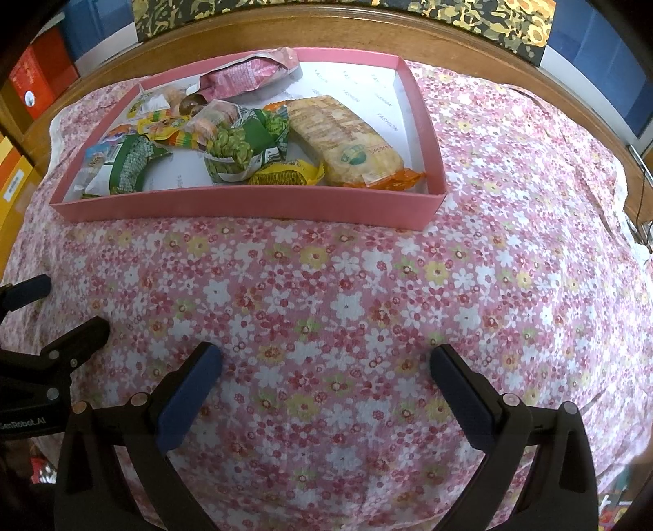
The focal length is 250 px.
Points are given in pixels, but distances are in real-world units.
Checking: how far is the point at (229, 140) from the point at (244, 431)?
0.131 meters.
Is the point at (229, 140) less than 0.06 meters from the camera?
No.
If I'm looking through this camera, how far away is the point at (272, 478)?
0.078 meters.
